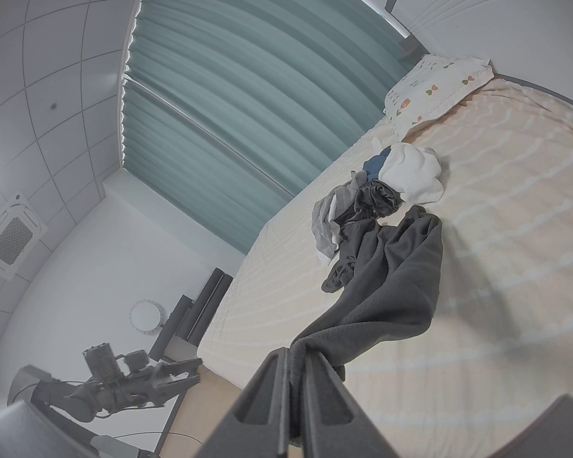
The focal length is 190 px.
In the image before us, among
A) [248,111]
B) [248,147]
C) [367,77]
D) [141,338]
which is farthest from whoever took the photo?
[141,338]

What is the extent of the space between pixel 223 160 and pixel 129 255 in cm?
218.3

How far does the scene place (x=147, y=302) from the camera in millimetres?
2454

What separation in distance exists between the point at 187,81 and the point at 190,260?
258.7 centimetres

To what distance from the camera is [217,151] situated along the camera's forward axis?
6.778ft

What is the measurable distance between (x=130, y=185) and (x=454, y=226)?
3.851 m

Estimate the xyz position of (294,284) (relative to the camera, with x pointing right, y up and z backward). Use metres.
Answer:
(0.030, -0.198, -0.680)

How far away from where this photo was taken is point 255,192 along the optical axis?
2.328 m

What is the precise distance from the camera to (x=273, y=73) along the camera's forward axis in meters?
1.363

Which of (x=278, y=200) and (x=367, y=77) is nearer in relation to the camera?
(x=367, y=77)

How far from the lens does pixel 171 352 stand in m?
2.285

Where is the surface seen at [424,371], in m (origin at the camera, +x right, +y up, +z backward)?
(0.186, -0.185, -0.184)

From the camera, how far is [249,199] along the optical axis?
2.431 meters

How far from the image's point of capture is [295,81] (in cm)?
136.4

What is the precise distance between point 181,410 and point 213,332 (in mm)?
2503

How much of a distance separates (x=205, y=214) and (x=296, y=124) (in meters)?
1.990

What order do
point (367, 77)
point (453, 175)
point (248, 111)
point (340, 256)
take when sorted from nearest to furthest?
1. point (453, 175)
2. point (340, 256)
3. point (367, 77)
4. point (248, 111)

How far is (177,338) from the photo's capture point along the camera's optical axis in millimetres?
2420

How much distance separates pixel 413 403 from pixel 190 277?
336.2cm

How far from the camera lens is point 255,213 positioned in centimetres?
257.9

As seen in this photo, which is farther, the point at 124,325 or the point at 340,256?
the point at 124,325

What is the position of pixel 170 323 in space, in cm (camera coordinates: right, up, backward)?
(-160.9, -126.4, -225.8)

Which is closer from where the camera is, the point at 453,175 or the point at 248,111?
the point at 453,175
